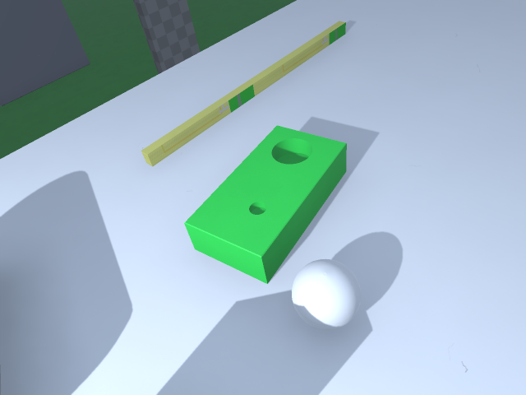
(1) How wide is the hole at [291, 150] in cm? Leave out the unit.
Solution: 2.7
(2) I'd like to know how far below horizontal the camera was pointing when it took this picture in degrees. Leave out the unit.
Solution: 44
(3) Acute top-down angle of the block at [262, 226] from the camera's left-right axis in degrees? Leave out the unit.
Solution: 57
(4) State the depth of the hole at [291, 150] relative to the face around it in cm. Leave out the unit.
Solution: 1.3
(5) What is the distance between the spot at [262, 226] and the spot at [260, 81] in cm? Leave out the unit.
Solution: 18.9
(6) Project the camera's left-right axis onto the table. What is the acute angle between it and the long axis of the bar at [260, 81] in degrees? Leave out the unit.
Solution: 47
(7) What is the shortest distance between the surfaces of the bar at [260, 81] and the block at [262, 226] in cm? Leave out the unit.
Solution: 7.3
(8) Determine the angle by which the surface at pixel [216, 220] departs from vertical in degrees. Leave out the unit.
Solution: 90
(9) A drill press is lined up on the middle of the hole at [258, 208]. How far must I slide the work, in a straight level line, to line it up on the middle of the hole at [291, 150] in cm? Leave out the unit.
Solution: 5.4
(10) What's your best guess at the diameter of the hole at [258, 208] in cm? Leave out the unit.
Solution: 1.0
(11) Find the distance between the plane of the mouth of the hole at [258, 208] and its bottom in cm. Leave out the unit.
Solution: 0.5
